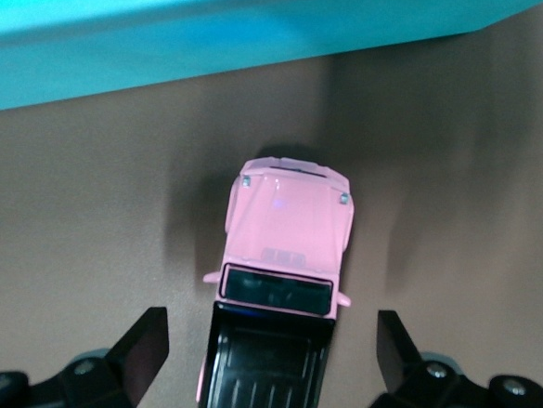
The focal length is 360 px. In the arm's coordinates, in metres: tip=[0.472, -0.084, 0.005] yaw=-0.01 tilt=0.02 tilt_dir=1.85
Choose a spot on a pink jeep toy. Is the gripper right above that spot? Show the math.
Pink jeep toy: at (279, 298)
Spot straight below the gripper: (275, 317)
Gap right in the picture ≈ 0.004 m
Gap up in the picture ≈ 0.020 m
Picture right, in the arm's axes = (cos(yaw), sin(yaw)) = (cos(-0.01), sin(-0.01)) = (1.000, -0.010)
Picture up, in the arm's axes = (-sin(yaw), cos(yaw)) = (0.010, 1.000)
Move = gap right × picture right + gap up × picture up = 0.004 × (1.000, -0.010) + 0.020 × (0.010, 1.000) = (0.004, 0.020) m
Target = tip + move = (0.472, -0.084) + (0.004, 0.020) = (0.476, -0.064) m
Length of the move = √(0.004² + 0.020²) = 0.02040 m
Lined up (within 0.02 m)? 0.02040 ≥ 0.02, so no
